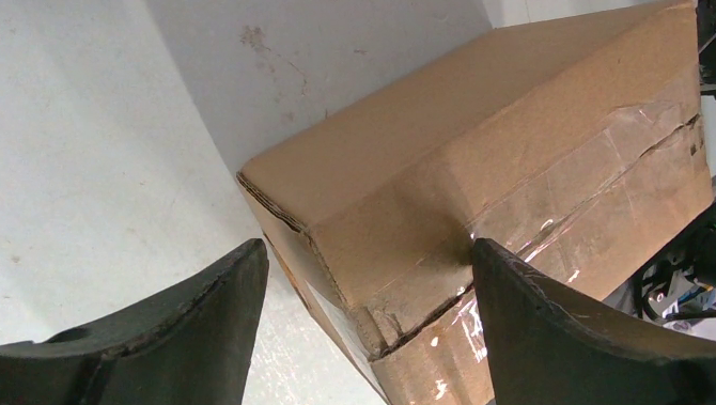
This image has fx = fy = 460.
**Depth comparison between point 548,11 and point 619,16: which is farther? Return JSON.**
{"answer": "point 548,11"}

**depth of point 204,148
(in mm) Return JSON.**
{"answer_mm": 218}

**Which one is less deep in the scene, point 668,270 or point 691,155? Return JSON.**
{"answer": "point 691,155"}

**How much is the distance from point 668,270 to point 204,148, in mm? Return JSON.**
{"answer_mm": 441}

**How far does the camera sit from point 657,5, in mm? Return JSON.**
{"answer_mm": 171}

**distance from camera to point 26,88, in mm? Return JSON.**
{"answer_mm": 181}

